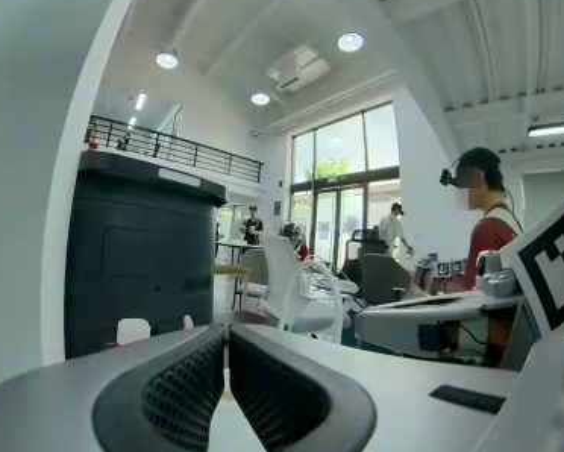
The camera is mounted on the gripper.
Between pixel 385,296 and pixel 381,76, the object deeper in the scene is pixel 381,76.
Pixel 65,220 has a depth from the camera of 29 cm.
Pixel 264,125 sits 663 cm from the camera.
